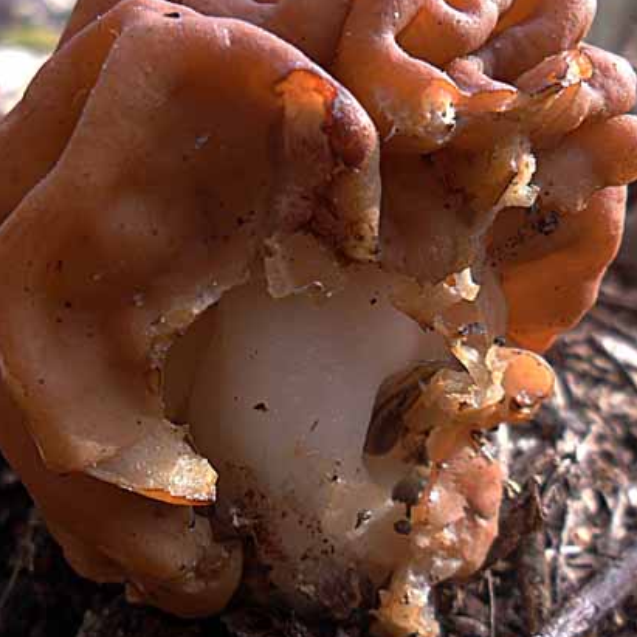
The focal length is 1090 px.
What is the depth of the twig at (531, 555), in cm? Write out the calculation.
Endpoints: (528, 499), (538, 631)
Actual size ≈ 2.9 cm
Apparent size = √((538 − 528)² + (631 − 499)²) = 132 px
Depth = focal length × actual size / apparent size = 1090 × 2.9 / 132 = 23.9 cm
